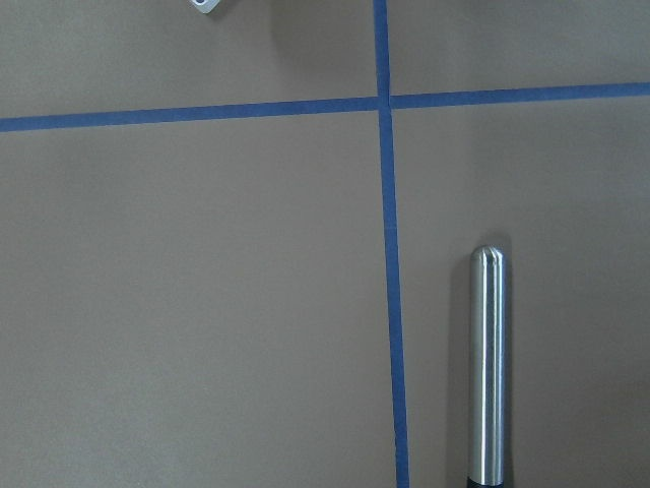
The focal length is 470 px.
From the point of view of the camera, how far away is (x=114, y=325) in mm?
363

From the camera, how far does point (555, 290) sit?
36.0 centimetres

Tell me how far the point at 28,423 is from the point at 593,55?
51.4cm

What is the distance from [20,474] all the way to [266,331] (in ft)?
0.743

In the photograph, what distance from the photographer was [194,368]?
0.364 metres

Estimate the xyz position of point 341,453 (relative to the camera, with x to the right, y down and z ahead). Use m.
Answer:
(0.013, 0.161, 0.368)

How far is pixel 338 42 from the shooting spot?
0.349 metres

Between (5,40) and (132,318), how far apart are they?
22.9cm

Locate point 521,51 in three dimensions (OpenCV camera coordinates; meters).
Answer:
(0.145, -0.145, 0.349)

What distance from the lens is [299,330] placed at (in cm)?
36.2

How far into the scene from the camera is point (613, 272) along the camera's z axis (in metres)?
0.359

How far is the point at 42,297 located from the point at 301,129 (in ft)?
0.774

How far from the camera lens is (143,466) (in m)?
0.369

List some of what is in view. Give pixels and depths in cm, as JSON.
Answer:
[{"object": "muddler", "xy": [489, 367], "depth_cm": 35.2}]

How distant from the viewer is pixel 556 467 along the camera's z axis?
369 millimetres
